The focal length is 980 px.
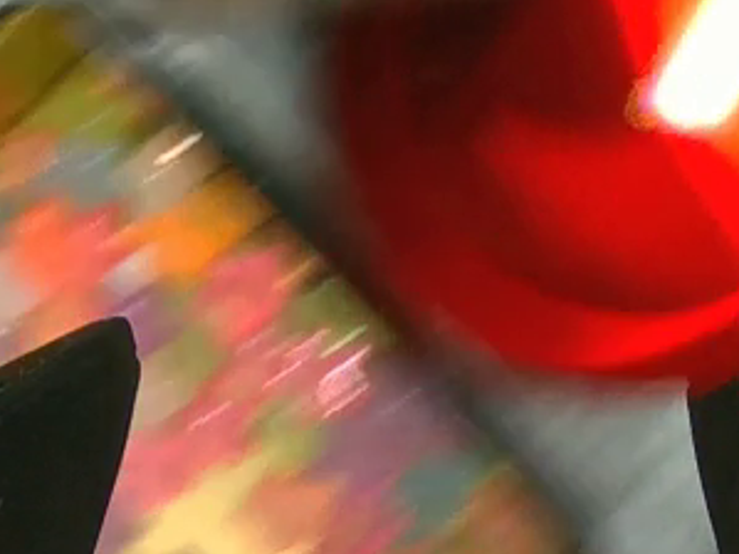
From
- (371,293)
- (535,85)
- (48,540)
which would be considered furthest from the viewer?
(371,293)

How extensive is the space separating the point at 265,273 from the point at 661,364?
14.8 centimetres

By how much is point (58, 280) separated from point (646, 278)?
0.585ft

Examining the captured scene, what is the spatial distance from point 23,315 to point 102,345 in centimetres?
11.2

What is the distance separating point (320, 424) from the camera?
0.238m

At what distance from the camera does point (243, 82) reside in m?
0.238

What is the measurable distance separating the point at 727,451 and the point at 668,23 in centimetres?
6.1

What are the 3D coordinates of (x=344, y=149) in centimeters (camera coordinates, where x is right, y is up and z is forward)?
(-0.2, 1.3, 10.1)

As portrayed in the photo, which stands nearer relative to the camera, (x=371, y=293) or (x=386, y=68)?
(x=386, y=68)

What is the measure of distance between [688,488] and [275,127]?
0.134m

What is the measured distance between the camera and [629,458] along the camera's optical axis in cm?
23.8

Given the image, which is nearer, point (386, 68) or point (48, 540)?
point (386, 68)

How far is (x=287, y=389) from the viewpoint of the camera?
0.782 feet

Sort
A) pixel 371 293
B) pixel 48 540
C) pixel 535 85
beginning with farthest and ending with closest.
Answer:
pixel 371 293
pixel 48 540
pixel 535 85

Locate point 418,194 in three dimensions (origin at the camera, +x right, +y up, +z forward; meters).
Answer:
(0.005, 0.009, 0.100)

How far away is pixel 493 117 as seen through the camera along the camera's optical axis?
9.7cm

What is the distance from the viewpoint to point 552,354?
0.329 ft

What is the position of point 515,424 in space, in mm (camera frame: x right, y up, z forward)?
(36, -36, 240)

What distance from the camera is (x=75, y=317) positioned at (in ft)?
0.798

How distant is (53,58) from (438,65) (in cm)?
15.0

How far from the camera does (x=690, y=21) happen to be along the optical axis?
0.303 feet

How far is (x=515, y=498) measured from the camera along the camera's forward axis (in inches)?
9.10
